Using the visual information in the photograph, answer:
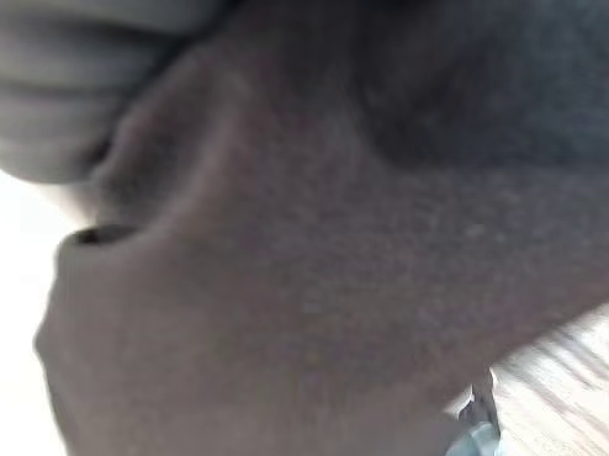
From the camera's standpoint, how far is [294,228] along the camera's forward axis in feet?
0.222

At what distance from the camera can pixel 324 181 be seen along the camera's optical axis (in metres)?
0.065

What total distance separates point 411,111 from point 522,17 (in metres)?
0.021

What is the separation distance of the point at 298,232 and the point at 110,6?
4.9 cm

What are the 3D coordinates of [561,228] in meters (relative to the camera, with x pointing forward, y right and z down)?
(0.059, 0.042, 0.000)

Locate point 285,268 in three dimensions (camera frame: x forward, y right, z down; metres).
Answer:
(0.069, -0.003, 0.007)

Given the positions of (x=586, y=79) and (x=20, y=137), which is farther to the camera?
(x=20, y=137)

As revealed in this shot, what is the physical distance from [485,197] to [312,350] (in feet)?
0.135

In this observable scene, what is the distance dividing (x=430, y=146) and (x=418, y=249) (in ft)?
0.059

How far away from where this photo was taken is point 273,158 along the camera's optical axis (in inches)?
2.56

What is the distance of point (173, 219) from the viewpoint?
0.225ft

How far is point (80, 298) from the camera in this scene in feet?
0.244

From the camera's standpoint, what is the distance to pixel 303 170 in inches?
2.57

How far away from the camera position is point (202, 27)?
2.48 inches

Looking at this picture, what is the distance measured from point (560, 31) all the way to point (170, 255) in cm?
7.4

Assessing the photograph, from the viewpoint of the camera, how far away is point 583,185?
0.058 m

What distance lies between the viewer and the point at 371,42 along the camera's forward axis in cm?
5.9

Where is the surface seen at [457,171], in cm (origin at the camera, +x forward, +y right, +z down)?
(6.1, 2.6, -0.9)
